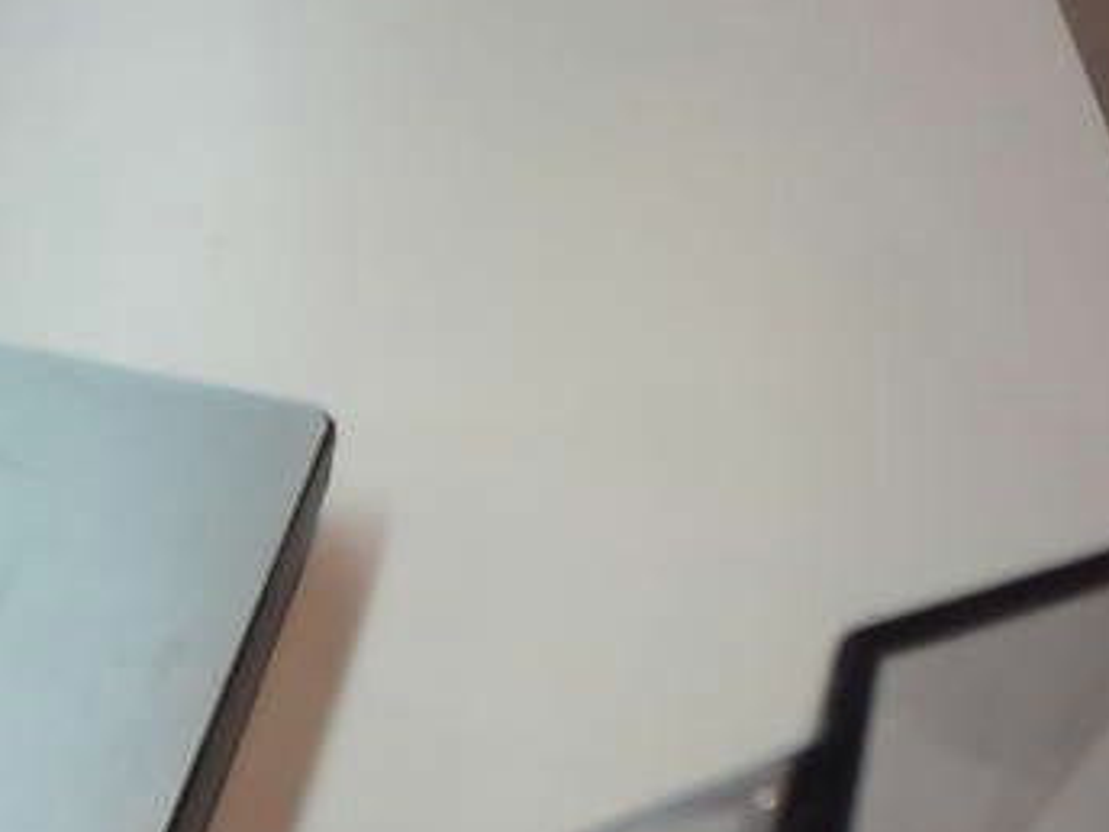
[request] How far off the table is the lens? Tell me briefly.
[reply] The camera is at 160 millimetres.
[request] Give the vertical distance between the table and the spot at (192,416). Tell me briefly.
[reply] Its height is 19 millimetres.
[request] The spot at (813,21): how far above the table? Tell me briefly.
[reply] It's 0 millimetres up.
